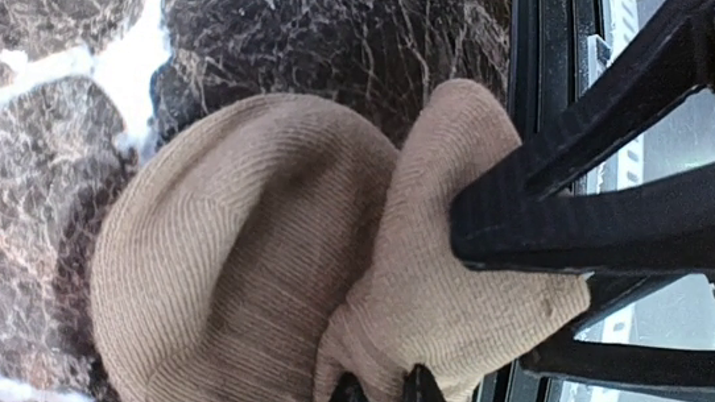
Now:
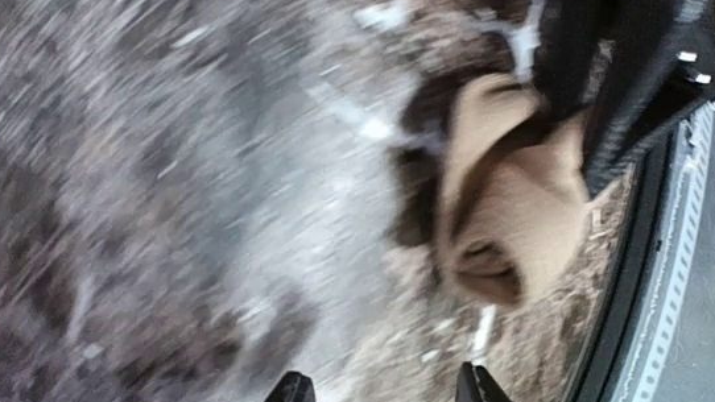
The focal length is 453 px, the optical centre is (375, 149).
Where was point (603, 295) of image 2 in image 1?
[482, 391]
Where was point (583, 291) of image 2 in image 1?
out of view
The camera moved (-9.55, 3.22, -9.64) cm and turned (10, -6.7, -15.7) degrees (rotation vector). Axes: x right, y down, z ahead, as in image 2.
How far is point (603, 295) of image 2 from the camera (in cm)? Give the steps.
Same point in image 1: (482, 391)
Lens distortion: too large to triangulate
Depth ≈ 20.7 cm
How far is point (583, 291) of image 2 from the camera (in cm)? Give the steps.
Same point in image 1: out of view, so can't triangulate
Depth ≈ 19.7 cm
